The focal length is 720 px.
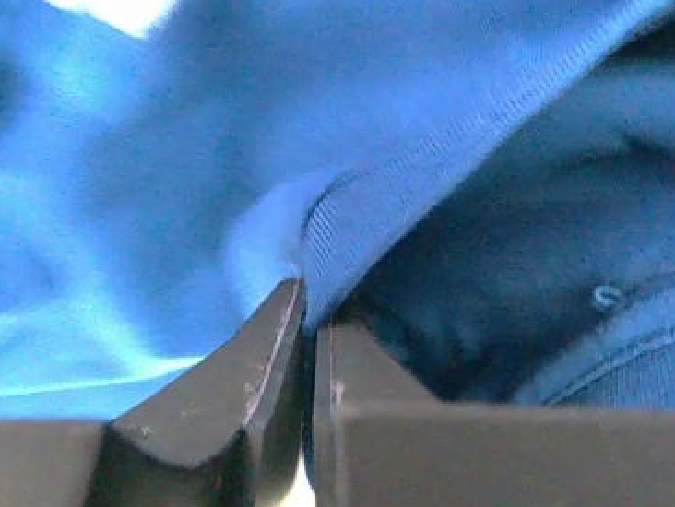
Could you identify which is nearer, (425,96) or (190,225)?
(425,96)

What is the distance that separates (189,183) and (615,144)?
10.0 centimetres

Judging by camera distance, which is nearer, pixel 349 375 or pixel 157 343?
pixel 349 375

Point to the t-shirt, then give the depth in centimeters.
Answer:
[456, 39], 15.7 centimeters

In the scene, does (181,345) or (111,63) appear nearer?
(111,63)

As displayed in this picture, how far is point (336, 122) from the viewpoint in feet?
0.55

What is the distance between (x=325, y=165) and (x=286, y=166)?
1.1 centimetres

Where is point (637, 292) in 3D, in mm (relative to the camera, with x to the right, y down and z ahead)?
(52, 7, 126)

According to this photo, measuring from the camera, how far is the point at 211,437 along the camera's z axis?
0.07 metres

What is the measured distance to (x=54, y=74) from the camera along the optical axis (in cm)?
17.2

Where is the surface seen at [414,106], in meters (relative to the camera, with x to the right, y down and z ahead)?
(0.017, -0.033, 0.161)

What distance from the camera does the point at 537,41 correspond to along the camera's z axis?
0.15 m

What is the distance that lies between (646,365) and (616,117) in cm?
5.3

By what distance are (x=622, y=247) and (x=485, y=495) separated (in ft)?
0.36

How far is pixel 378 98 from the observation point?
164mm

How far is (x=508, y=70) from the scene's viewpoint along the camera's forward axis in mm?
155

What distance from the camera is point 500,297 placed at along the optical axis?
13.8 centimetres

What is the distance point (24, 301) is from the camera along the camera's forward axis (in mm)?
194
